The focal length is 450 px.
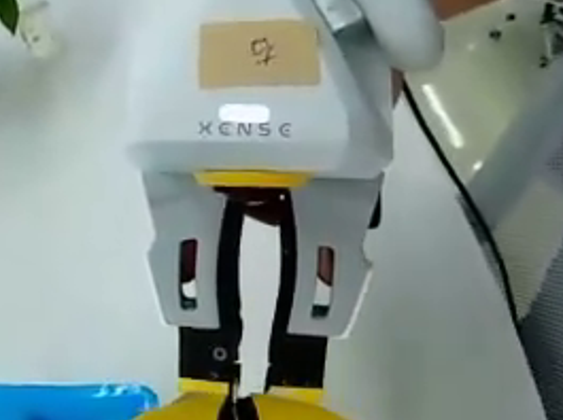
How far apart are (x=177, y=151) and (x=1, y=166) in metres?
0.476

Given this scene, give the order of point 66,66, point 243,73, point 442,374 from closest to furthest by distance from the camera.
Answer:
point 243,73 < point 442,374 < point 66,66

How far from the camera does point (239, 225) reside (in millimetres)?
168

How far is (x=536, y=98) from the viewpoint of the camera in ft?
1.017

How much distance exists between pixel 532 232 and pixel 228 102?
34.4 cm

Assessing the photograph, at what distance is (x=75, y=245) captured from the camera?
0.371 m

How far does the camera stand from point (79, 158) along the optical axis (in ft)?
1.485

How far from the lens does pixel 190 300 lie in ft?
0.539

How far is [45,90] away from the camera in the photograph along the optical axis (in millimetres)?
560

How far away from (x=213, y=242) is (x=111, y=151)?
0.343m

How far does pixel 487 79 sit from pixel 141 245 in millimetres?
1906

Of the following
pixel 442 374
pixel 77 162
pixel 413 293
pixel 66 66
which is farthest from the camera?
pixel 66 66

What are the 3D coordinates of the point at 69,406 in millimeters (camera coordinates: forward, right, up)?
(243, -132, -127)

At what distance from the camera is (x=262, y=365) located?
0.295m

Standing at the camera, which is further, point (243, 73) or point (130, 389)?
point (130, 389)

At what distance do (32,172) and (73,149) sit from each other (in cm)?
5.4

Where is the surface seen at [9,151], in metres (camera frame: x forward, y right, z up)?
(0.472, -0.329, 0.070)

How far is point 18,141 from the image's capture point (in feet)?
1.591

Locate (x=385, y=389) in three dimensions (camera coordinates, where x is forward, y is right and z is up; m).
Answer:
(0.279, 0.071, -0.119)

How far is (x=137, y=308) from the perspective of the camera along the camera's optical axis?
328mm

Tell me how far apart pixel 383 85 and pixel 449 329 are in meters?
0.244

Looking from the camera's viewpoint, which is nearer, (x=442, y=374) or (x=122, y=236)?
(x=442, y=374)
